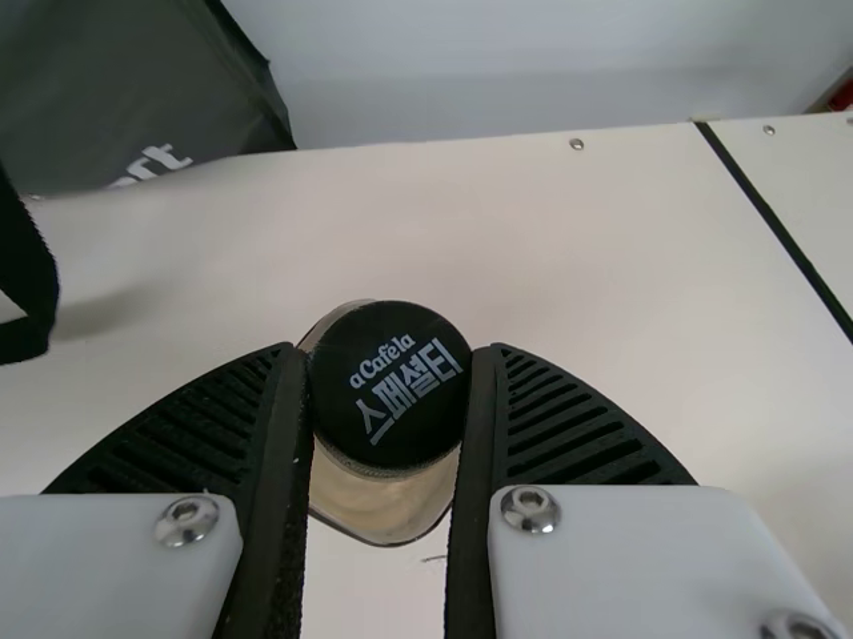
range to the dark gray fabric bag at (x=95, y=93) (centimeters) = 25.3
